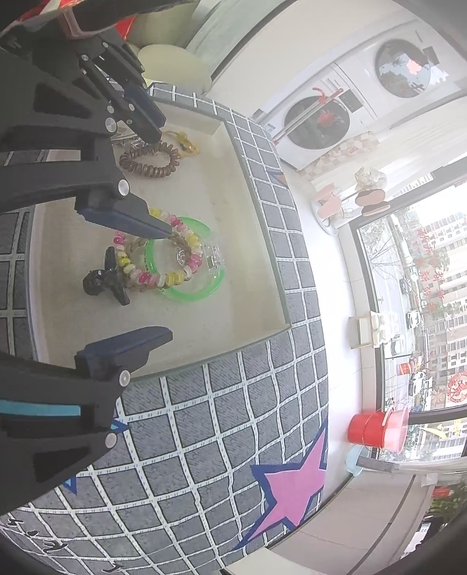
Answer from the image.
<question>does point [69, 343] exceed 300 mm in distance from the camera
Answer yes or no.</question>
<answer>no</answer>
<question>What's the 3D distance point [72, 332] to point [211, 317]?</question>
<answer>119 mm</answer>
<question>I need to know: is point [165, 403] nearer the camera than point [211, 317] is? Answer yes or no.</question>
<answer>yes</answer>
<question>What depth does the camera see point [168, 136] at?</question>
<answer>224 mm</answer>
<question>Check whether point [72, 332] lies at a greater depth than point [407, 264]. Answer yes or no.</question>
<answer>no</answer>
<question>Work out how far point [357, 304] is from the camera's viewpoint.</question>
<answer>1572 mm</answer>
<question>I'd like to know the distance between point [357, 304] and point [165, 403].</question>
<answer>1839 mm</answer>
